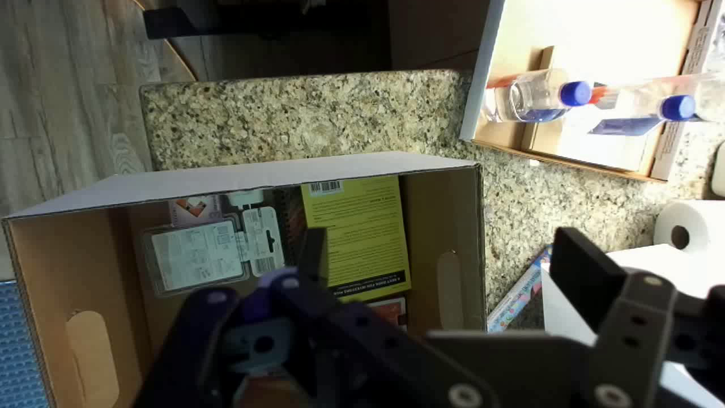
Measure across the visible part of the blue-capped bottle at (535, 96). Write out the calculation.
True size: about 6.8 cm
Endpoints: (533, 71), (539, 122)
Size in the image = sqrt((539 - 533)^2 + (122 - 71)^2) = 51 px
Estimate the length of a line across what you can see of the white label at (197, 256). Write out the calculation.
True size: about 10.7 cm
Endpoints: (158, 264), (238, 248)
Size in the image = sqrt((238 - 158)^2 + (264 - 248)^2) = 82 px
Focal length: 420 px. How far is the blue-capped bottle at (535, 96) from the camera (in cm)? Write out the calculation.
Distance from the camera = focal length * true size / size in the image = 420 * 6.8 / 51 = 56.0 cm
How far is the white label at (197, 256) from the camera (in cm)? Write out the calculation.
Distance from the camera = focal length * true size / size in the image = 420 * 10.7 / 82 = 54.8 cm
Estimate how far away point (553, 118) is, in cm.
55.5
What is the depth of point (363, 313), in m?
0.096
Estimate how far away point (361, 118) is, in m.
0.614
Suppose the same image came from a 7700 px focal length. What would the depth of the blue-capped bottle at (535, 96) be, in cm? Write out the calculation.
Distance from the camera = focal length * true size / size in the image = 7700 * 6.8 / 51 = 1026.7 cm
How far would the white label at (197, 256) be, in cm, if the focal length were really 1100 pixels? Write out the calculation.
Distance from the camera = focal length * true size / size in the image = 1100 * 10.7 / 82 = 143.5 cm
